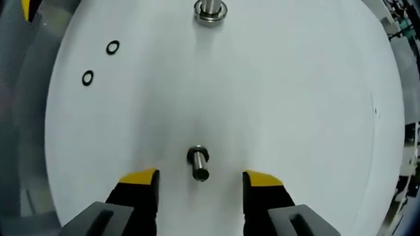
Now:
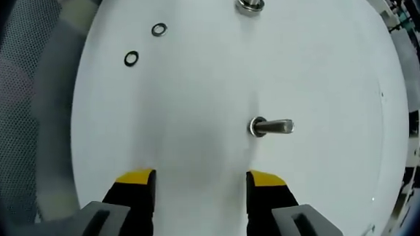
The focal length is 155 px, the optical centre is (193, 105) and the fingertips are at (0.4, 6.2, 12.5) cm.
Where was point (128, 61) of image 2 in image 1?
[85, 81]
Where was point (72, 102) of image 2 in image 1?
[46, 114]
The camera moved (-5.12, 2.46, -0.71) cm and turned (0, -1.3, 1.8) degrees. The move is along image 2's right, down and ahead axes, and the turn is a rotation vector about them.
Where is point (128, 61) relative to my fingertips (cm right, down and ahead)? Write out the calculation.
Match in image 1: (85, 81)
Lens distortion: too large to triangulate
Depth ≈ 15.7 cm
Right of the camera ≈ -7.3 cm
Down from the camera ≈ -4.9 cm
From the fingertips = (right, down, depth) − fingertips = (-7.3, -4.9, 15.7) − (0.4, 6.2, 12.5) = (-7.7, -11.1, 3.2) cm
Between the fingers? no
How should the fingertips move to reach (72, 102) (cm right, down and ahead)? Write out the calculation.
Match in image 1: (46, 114)
Lens distortion: too large to triangulate
Depth ≈ 16.6 cm
Right of the camera ≈ -16.8 cm
Down from the camera ≈ -0.5 cm
From the fingertips = (right, down, depth) − fingertips = (-16.8, -0.5, 16.6) − (0.4, 6.2, 12.5) = (-17.2, -6.7, 4.1) cm
Between the fingers? no
